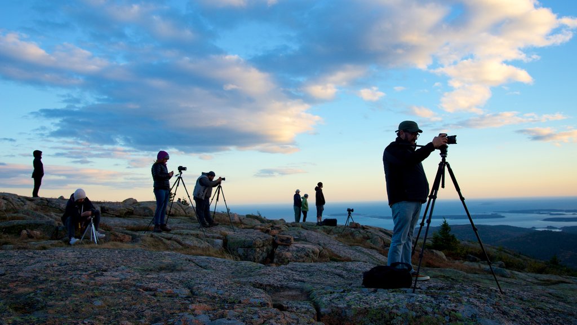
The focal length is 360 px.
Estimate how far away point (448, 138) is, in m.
5.590
